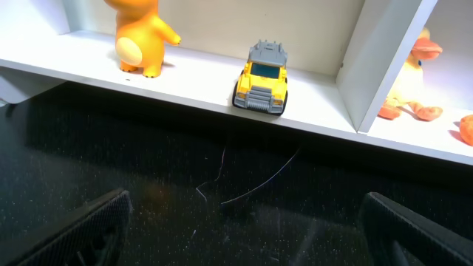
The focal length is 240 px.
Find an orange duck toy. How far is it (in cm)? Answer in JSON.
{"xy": [406, 91], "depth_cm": 32.7}
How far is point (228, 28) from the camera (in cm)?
43.7
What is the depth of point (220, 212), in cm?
28.1
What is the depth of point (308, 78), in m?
0.420
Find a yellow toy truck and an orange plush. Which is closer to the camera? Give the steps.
Yellow toy truck: pixel (260, 91), depth ≈ 26.3 cm
Orange plush: pixel (143, 32), depth ≈ 30.6 cm
Comparison: 26.3 < 30.6
Closer to the camera: yellow toy truck
